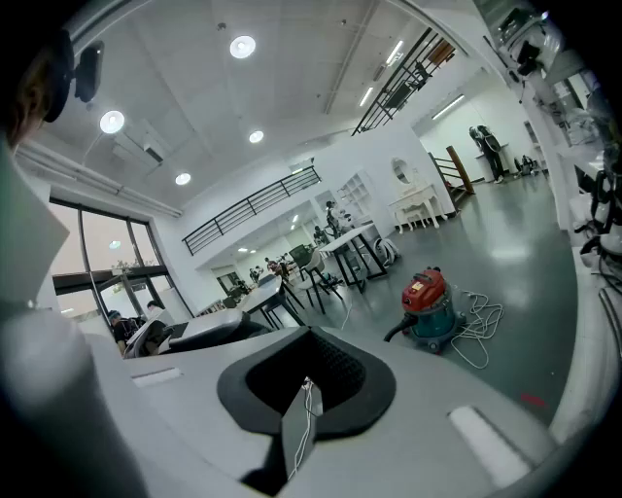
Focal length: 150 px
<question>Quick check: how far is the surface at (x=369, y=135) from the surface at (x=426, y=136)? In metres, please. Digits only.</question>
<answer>2.65</answer>
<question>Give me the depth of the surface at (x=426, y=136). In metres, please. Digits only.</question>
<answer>3.34</answer>
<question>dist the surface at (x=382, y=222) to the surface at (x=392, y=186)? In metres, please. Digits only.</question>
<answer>1.00</answer>
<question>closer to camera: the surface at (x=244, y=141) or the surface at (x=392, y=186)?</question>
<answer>surface at (x=392, y=186)</answer>
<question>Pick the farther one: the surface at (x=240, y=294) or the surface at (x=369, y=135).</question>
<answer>surface at (x=240, y=294)</answer>
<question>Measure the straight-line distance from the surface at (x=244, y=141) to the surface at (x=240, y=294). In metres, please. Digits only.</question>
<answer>6.31</answer>
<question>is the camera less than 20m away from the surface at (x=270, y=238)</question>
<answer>yes</answer>
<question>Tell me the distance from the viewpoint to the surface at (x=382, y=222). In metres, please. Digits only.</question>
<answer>3.76</answer>
